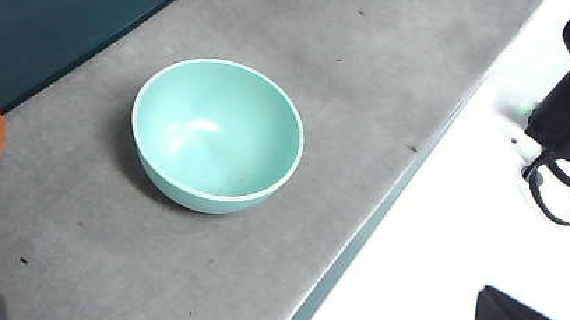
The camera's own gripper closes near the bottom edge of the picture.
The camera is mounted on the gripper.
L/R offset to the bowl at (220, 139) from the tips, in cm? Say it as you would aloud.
two centimetres to the left
